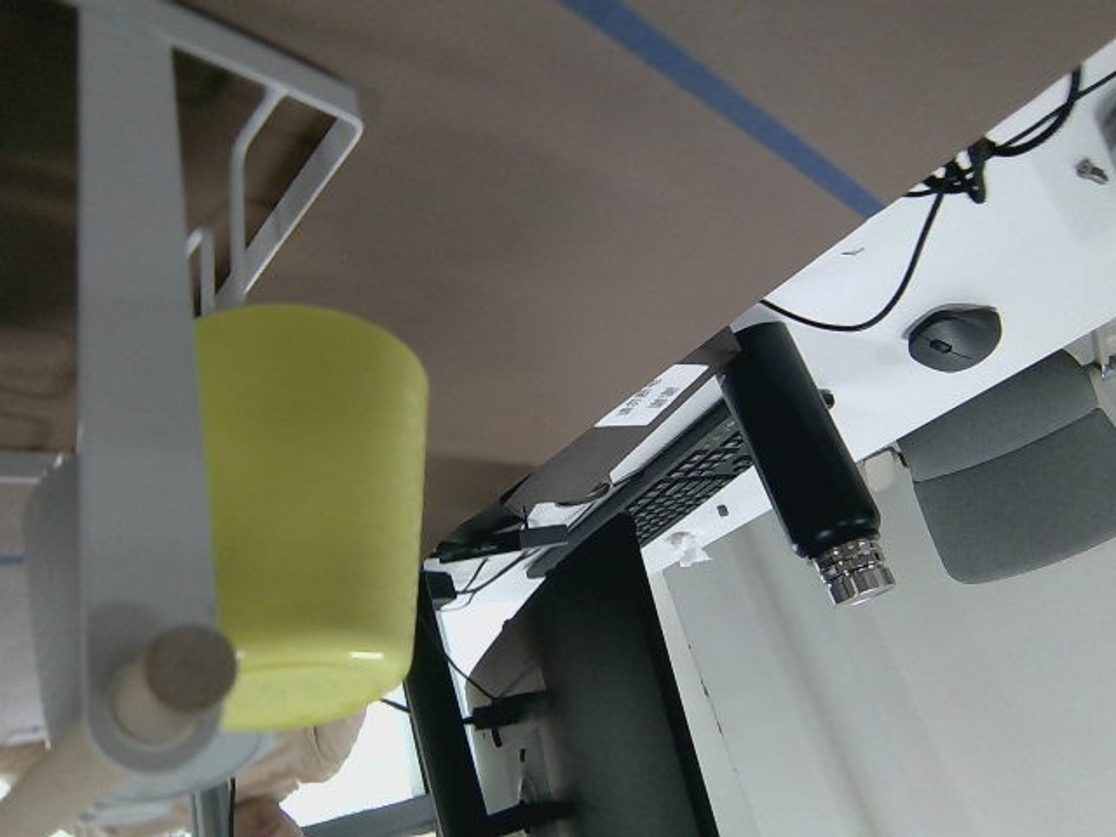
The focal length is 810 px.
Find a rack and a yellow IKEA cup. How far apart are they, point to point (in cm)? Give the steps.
Rack: pixel (136, 314), depth ~ 15.2 cm
Yellow IKEA cup: pixel (314, 508), depth ~ 16.9 cm
Offset across the image ~ 4.8 cm
Depth offset = 16.9 - 15.2 = 1.7 cm
Total distance = sqrt(offset across the image**2 + depth offset**2) = sqrt(4.8**2 + 1.7**2) = 5.1 cm
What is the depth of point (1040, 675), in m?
2.05
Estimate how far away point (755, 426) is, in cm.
64.1
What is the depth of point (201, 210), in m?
0.26
